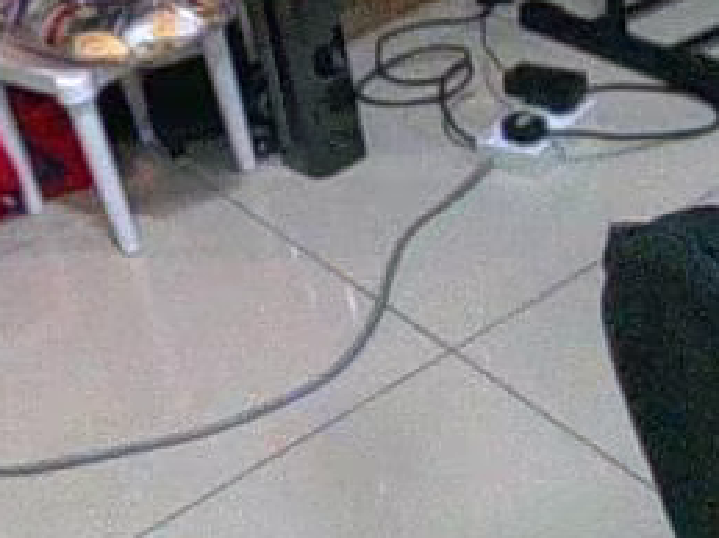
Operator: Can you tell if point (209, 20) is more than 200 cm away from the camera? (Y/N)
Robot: N
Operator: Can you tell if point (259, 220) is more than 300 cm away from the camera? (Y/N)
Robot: N
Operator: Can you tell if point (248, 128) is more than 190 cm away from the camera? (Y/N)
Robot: N
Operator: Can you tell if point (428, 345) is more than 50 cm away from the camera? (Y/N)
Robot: Y
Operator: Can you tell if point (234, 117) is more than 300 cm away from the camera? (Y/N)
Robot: N
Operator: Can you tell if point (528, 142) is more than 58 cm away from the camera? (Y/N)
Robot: Y
